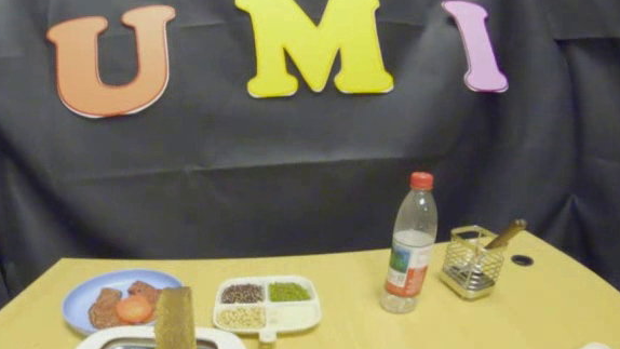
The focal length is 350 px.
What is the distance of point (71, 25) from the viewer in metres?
0.62

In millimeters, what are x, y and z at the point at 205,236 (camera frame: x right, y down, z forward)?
(-238, 164, 768)

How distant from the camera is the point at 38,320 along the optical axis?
14.59 inches

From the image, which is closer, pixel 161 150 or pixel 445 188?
pixel 161 150

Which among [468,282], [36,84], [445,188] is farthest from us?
[445,188]

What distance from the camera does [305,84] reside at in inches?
30.93

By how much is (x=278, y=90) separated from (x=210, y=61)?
172 mm

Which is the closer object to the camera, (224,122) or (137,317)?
(137,317)

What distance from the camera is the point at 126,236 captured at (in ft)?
2.35

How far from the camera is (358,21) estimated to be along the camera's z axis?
78.7cm

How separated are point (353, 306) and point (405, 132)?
0.50 meters

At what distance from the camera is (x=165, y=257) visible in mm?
750

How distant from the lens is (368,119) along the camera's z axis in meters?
0.82

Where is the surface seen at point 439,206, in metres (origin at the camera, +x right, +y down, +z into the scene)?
(0.357, 0.088, 0.891)

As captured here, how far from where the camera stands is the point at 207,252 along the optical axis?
775 mm

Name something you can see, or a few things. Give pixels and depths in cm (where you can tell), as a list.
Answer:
- blue plate [90,297]: 44.0 cm
- wire basket [472,262]
- bottle [410,243]: 47.2 cm

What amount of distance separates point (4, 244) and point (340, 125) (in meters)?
0.92

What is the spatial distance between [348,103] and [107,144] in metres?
0.57
